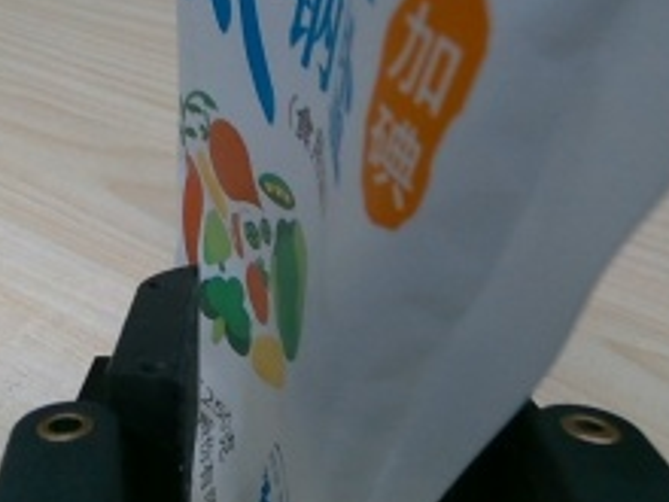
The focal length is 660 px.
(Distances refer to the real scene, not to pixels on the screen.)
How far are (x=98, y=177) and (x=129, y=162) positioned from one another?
0.043 feet

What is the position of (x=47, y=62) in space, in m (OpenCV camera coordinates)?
(-0.116, -0.077, 0.256)

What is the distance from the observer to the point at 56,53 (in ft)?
0.859

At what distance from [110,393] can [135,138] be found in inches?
6.85

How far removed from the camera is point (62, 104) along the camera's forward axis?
0.777 ft

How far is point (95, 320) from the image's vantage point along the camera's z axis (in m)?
0.169

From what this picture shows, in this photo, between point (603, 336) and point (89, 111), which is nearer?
point (603, 336)

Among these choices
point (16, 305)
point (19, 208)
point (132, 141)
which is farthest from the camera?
point (132, 141)

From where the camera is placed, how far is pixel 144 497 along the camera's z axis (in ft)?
0.236

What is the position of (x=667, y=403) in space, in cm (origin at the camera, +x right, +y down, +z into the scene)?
(8.7, 4.1, 18.9)

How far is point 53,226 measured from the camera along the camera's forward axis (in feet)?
0.625

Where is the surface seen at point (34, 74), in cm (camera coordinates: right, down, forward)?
(-11.8, -7.0, 24.8)

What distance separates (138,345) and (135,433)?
0.011 metres

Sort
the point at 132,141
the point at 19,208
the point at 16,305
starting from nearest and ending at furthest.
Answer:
the point at 16,305 < the point at 19,208 < the point at 132,141

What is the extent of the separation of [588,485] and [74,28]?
28.1 cm

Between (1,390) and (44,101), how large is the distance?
128mm

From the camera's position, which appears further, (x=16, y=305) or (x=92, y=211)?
(x=92, y=211)

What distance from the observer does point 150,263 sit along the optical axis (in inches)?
7.36

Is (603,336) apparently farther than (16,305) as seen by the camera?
Yes

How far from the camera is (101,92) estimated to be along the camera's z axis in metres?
0.247

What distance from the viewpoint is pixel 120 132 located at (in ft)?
0.756

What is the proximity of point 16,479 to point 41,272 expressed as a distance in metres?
0.132

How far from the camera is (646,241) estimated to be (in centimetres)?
23.9
